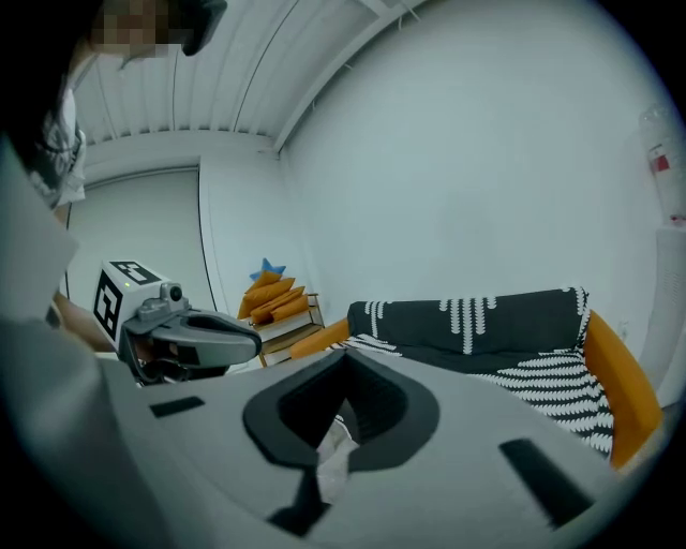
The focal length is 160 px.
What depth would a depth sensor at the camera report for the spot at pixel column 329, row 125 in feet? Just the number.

4.2

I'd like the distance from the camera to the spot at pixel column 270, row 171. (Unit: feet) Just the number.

5.8

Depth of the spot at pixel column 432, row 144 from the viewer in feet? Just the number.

2.5

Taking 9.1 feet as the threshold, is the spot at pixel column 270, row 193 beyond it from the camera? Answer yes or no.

no

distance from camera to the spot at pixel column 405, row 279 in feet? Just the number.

3.5

